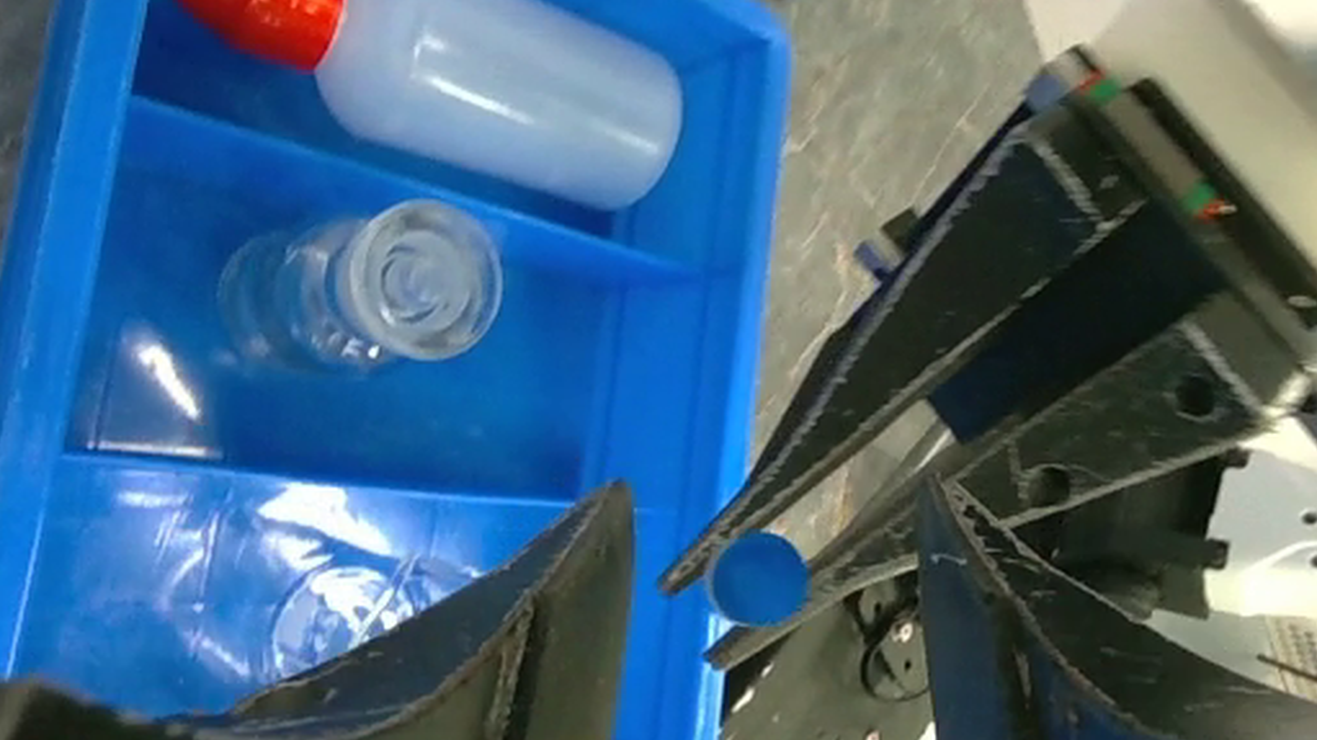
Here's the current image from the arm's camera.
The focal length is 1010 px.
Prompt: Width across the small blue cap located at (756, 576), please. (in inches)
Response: I'd say 0.6 in.

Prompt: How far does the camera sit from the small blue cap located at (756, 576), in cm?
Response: I'd estimate 15.1 cm.

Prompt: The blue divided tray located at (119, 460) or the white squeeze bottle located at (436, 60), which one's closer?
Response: The blue divided tray is nearer the lens.

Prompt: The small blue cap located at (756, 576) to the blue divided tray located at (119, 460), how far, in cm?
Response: Looks like 17.0 cm.

